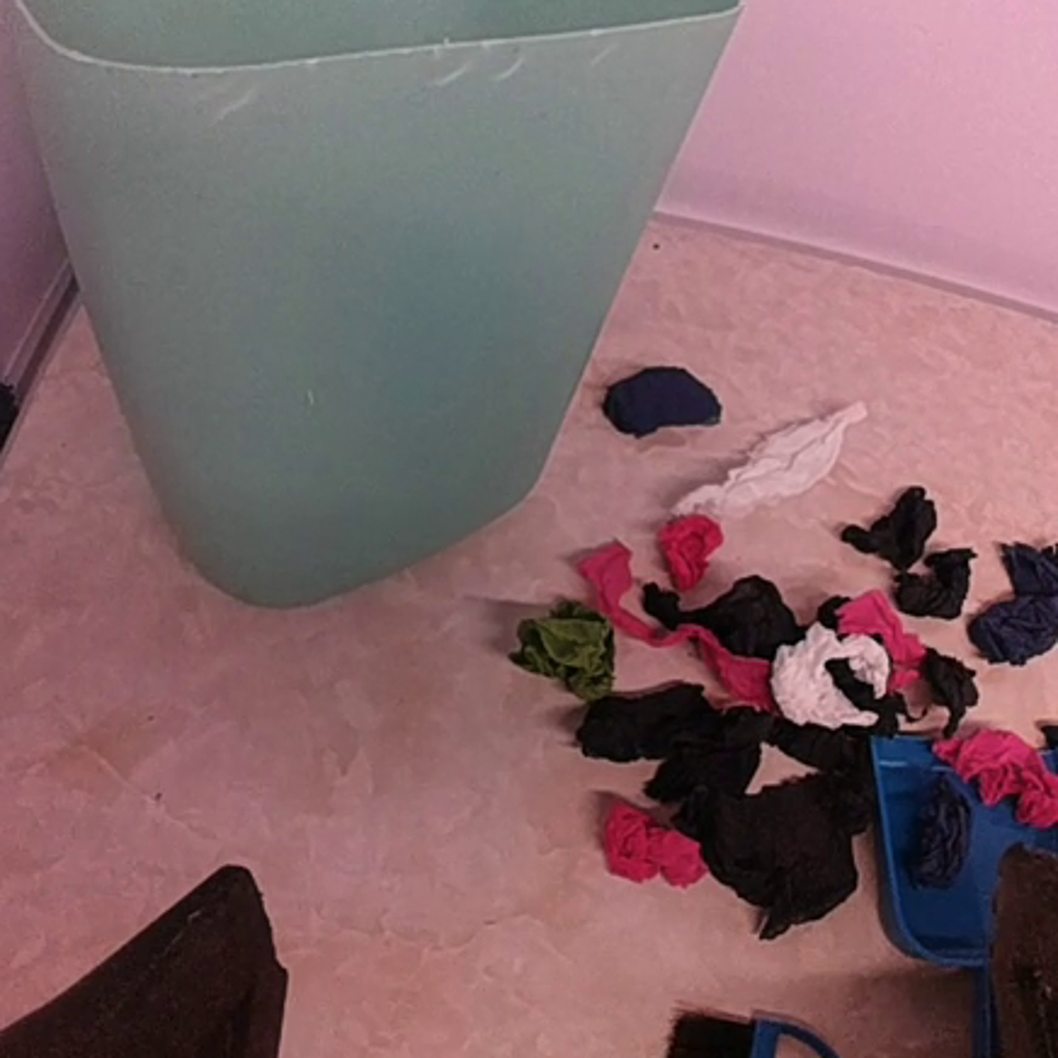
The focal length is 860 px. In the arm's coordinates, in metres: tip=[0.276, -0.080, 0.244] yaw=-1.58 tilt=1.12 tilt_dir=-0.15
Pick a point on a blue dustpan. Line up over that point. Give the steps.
Blue dustpan: at (967, 869)
Going straight down, the gripper lands at: (461, 1003)
Offset right in the picture: about 0.229 m
Offset up in the picture: about 0.053 m
Picture right, in the arm's axes = (cos(yaw), sin(yaw)) = (cos(-1.58), sin(-1.58)) = (-0.009, -1.000)
Picture up, in the arm's axes = (-sin(yaw), cos(yaw)) = (1.000, -0.009)
Move = offset right * picture right + offset up * picture up = 0.229 * (-0.009, -1.000) + 0.053 * (1.000, -0.009) = (0.051, -0.229) m
Goal = tip + move = (0.276, -0.080) + (0.051, -0.229) = (0.327, -0.309) m
Distance to move = sqrt(0.051^2 + (-0.229)^2) = 0.235 m
Already lined up (within 0.02 m)? 0.235 >= 0.02, so no
